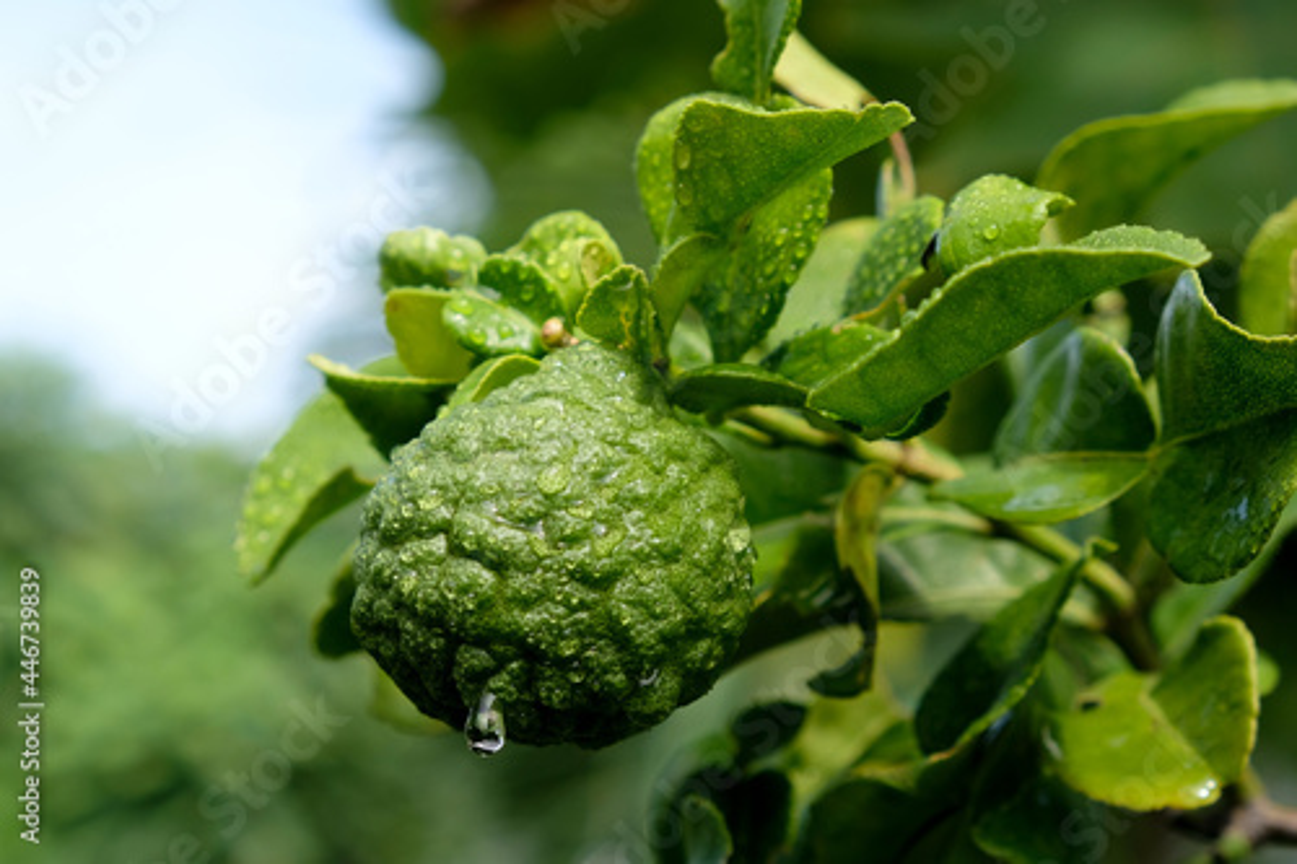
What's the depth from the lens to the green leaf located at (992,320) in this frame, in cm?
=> 24.0
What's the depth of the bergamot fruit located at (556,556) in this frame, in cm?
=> 24.4
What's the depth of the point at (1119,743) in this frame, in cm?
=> 30.2
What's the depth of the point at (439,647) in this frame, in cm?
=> 24.9
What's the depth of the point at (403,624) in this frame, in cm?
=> 25.2
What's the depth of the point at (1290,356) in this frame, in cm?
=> 24.7
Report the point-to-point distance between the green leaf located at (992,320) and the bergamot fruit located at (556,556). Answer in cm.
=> 6.6
